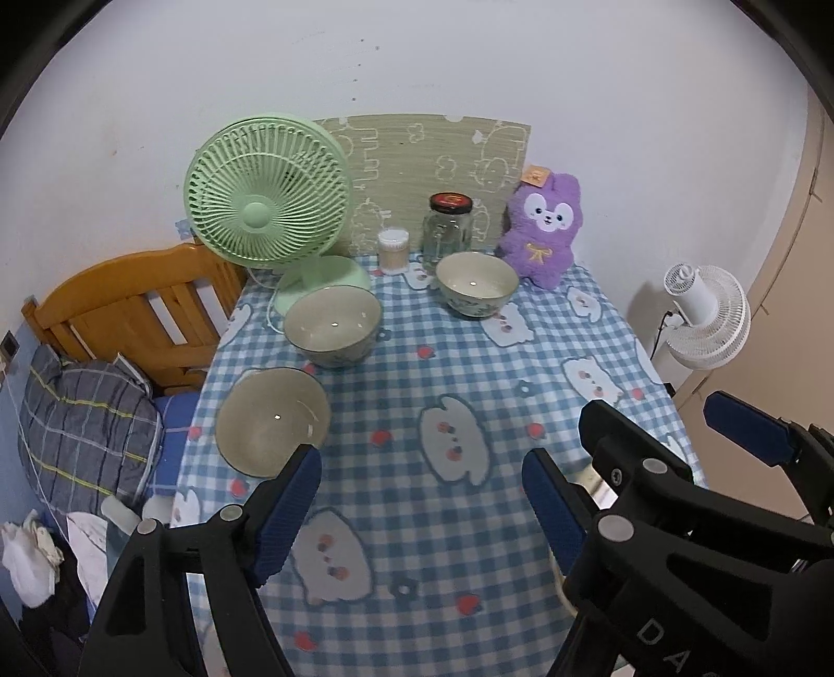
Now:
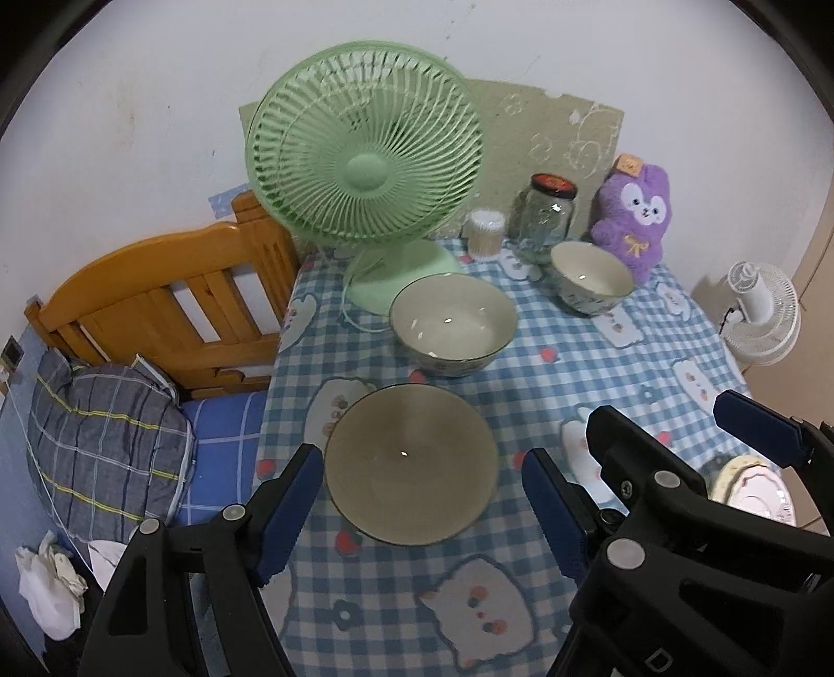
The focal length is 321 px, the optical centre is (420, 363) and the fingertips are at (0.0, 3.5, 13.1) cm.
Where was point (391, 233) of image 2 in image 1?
[285, 256]
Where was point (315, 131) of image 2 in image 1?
[228, 182]
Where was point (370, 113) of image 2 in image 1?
[265, 169]
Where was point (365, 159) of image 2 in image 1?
[255, 206]
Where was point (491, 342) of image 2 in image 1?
[359, 339]
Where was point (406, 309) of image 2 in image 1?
[299, 315]
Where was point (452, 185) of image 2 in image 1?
[321, 218]
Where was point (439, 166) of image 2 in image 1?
[307, 206]
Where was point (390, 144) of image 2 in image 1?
[273, 193]
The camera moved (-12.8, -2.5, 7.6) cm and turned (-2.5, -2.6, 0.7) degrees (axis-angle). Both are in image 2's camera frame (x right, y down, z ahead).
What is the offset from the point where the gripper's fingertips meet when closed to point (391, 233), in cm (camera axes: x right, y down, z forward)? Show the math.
Same point in image 1: (285, 256)
Lens distortion: too large to triangulate
Estimated depth ~ 29.0 cm
Right of the camera ~ -2.8 cm
Down from the camera ~ -12.6 cm
Offset = (right, down, depth) - fingertips = (-2.8, -12.6, 29.0) - (0.0, 3.5, 13.1) = (-2.8, -16.1, 15.9) cm
Between the fingers? no
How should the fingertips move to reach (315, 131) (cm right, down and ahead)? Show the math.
Same point in image 1: (228, 182)
Lens distortion: too large to triangulate
Estimated depth ~ 18.8 cm
Right of the camera ~ -8.1 cm
Down from the camera ~ -17.8 cm
Offset = (right, down, depth) - fingertips = (-8.1, -17.8, 18.8) - (0.0, 3.5, 13.1) = (-8.1, -21.3, 5.7) cm
Between the fingers? no
